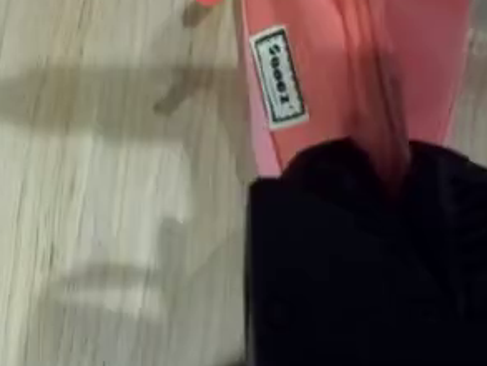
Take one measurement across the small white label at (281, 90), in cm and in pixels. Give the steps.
True size ~ 3.3 cm
Edge pixels: (266, 30), (290, 126)
Size in pixels = sqrt((290 - 266)**2 + (126 - 30)**2) = 99 px
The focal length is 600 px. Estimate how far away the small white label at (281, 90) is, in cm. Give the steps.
Distance = focal length * true size / size in pixels = 600 * 3.3 / 99 = 20.0 cm
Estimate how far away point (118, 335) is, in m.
0.255
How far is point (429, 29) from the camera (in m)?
0.204
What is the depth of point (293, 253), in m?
0.139
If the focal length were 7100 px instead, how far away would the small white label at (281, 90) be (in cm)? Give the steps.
Distance = focal length * true size / size in pixels = 7100 * 3.3 / 99 = 236.7 cm
